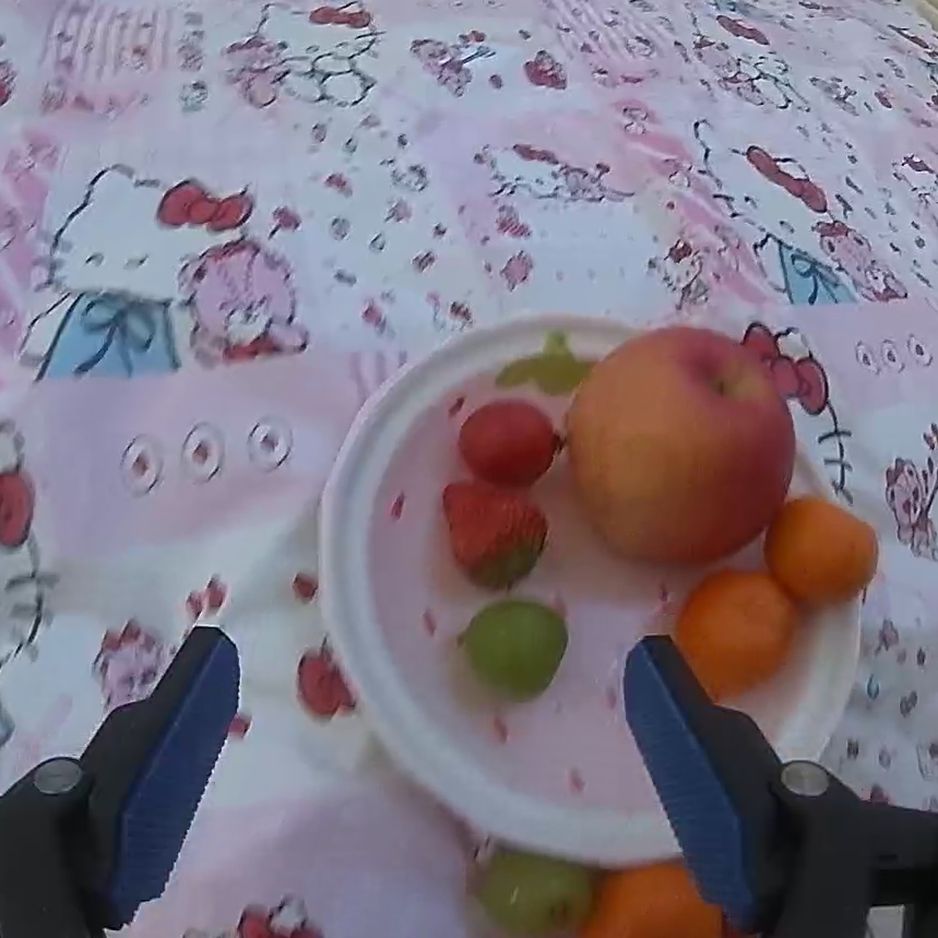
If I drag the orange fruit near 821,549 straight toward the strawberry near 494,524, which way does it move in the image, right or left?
left
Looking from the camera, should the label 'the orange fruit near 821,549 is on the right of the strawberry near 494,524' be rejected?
no
